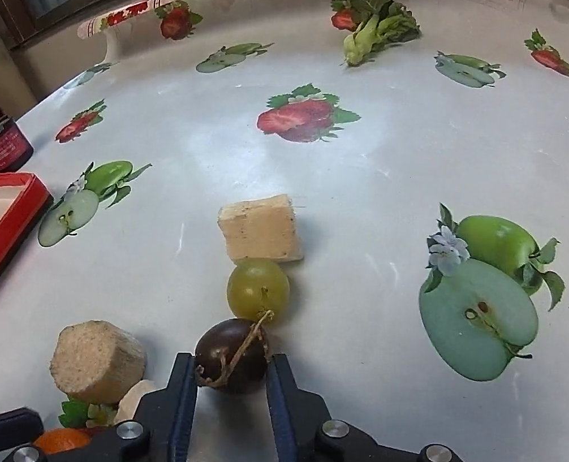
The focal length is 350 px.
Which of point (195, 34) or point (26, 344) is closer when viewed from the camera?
point (26, 344)

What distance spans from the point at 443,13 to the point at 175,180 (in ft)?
1.319

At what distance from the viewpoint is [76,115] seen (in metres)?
0.373

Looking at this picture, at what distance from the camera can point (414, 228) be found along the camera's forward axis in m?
0.167

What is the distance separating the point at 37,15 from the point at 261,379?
2.305 meters

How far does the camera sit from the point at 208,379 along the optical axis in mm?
112

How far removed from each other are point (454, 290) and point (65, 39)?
1.966 metres

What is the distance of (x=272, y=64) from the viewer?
33.9cm

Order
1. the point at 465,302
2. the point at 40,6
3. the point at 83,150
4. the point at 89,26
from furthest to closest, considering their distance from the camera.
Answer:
the point at 40,6
the point at 89,26
the point at 83,150
the point at 465,302

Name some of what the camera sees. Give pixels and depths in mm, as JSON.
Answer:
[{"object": "dark red jar", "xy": [4, 147], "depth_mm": 290}, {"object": "beige block", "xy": [261, 229], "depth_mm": 145}, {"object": "green grape", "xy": [257, 288], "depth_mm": 132}, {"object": "dark purple grape", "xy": [232, 356], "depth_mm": 113}]

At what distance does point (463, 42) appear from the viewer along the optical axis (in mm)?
339

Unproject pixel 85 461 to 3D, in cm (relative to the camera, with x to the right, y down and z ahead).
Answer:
(-4.2, 4.9, 5.4)

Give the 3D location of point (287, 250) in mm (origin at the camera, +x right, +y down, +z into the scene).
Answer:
(1, 8, 148)

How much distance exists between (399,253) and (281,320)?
2.52 inches

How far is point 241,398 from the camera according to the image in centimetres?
12.3

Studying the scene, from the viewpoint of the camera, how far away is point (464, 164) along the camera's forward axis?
0.195 metres

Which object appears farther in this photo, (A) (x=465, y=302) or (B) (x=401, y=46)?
(B) (x=401, y=46)

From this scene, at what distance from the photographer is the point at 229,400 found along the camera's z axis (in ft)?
0.403
